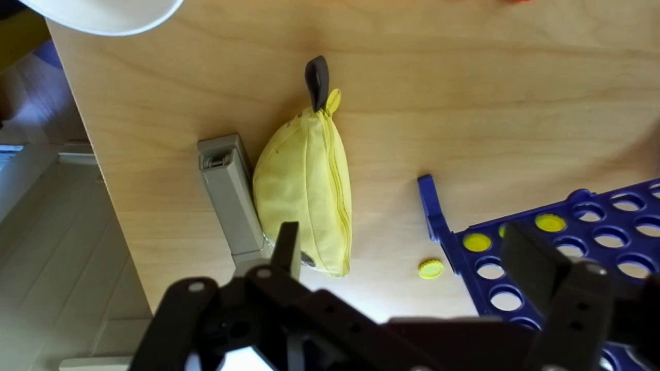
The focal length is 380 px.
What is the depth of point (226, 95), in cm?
31.5
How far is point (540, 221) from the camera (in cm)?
36.0
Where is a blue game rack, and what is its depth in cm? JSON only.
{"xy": [449, 247], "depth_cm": 36.4}
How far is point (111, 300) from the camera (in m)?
0.776
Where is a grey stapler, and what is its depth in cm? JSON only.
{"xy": [232, 195], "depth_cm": 32.6}
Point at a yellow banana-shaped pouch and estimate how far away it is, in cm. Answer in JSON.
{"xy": [304, 186], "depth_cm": 32.6}
